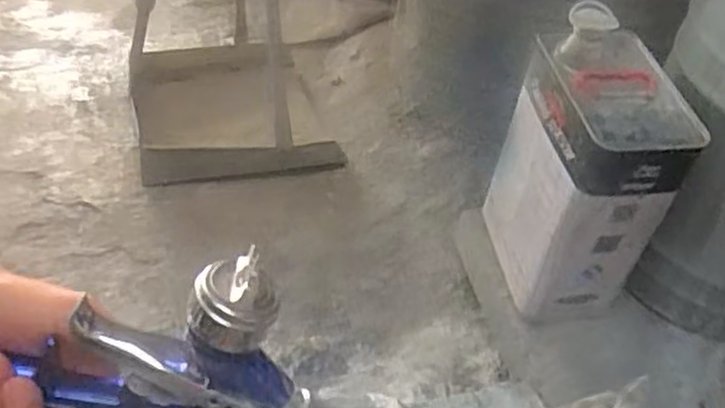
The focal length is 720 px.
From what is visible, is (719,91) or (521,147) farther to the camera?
(521,147)

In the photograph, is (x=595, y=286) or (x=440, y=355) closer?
(x=595, y=286)

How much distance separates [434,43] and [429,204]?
0.235 metres

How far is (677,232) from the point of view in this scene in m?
0.718

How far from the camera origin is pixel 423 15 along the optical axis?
3.327 ft

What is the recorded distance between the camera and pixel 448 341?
0.837m

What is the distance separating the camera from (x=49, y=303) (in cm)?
37.0

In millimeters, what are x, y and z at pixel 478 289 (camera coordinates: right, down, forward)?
(134, 95, 844)

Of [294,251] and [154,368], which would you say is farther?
[294,251]

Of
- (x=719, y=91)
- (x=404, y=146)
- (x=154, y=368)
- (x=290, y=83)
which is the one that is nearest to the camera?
(x=154, y=368)

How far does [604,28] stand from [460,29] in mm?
360

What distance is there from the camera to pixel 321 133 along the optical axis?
41.33 inches

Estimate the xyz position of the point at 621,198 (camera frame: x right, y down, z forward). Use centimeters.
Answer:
(22.4, -0.7, 62.9)

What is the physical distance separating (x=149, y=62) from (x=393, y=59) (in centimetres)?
38.4

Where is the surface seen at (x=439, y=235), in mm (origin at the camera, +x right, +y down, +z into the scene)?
(98, 37, 923)

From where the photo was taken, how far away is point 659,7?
0.856 metres

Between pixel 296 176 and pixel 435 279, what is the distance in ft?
0.793

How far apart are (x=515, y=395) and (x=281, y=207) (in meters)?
0.384

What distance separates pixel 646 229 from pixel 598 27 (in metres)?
0.198

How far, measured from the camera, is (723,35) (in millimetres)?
613

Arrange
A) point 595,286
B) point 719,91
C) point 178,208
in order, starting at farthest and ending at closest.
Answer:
point 178,208 → point 595,286 → point 719,91

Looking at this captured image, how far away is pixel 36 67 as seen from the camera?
3.644ft

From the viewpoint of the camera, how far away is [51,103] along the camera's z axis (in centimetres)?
106.7
